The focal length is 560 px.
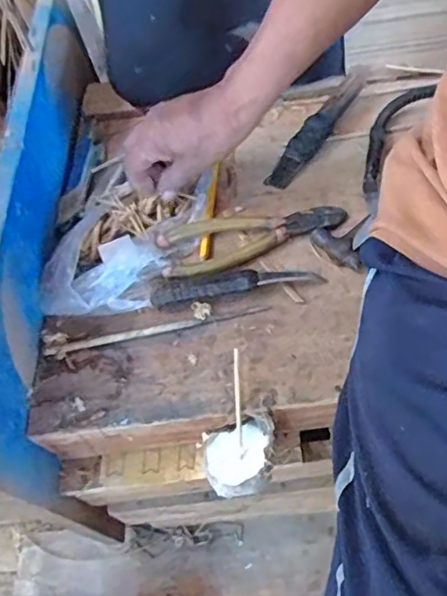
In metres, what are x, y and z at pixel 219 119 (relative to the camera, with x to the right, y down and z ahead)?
(0.001, -0.145, 0.448)

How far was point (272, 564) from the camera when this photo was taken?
640 millimetres

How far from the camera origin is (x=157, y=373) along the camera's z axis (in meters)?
0.462

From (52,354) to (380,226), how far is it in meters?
0.285

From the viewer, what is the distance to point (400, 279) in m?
0.345

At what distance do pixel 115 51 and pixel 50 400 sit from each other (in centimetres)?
34.7

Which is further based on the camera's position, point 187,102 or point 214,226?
point 214,226

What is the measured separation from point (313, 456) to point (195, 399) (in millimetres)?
119

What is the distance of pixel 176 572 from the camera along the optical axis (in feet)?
2.156

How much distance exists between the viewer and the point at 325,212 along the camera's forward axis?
1.655ft

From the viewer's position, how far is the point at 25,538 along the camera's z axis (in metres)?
0.721

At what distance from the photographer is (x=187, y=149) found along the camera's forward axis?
0.462m

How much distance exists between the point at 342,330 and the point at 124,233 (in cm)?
21.3

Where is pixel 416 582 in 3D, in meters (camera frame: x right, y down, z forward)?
(0.109, 0.157, 0.302)

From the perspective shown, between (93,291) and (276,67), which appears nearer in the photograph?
(276,67)

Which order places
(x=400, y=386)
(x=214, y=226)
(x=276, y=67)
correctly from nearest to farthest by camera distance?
(x=400, y=386) < (x=276, y=67) < (x=214, y=226)

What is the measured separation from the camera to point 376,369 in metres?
0.349

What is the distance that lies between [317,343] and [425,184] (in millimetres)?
155

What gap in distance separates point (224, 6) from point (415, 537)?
0.489 meters

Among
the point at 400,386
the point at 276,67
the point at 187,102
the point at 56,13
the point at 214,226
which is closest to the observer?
the point at 400,386

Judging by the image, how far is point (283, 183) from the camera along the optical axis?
0.547m

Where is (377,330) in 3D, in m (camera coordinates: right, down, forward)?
(0.103, 0.021, 0.354)

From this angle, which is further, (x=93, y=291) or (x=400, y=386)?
(x=93, y=291)
